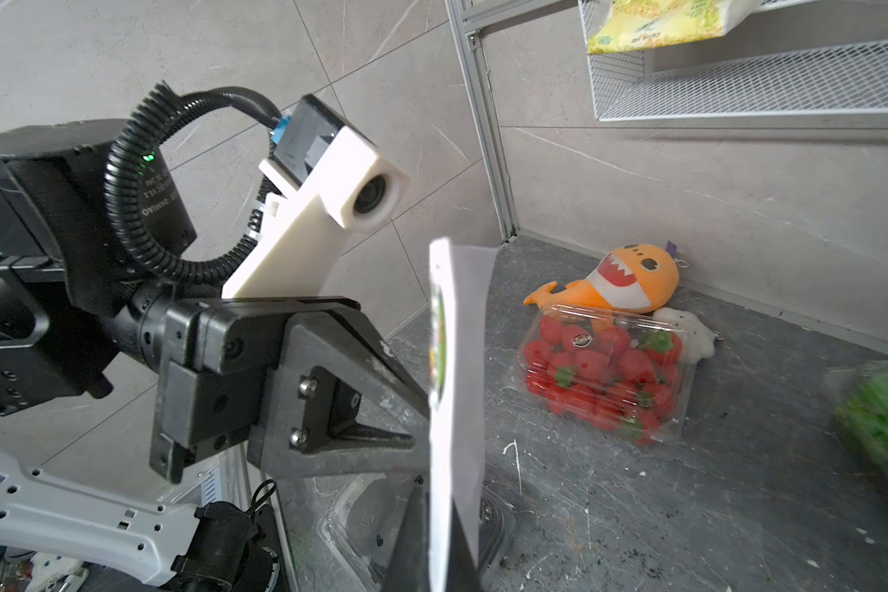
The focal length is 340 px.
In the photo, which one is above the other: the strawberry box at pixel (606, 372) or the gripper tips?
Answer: In the photo, the strawberry box at pixel (606, 372) is above the gripper tips.
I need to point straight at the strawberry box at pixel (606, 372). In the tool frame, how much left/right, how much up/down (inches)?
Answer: It's 8.5in right and 7.0in down.
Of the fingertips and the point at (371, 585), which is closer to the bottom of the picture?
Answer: The point at (371, 585) is nearer the bottom of the picture than the fingertips.
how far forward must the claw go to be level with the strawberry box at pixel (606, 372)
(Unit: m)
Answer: The strawberry box at pixel (606, 372) is 0.301m ahead.
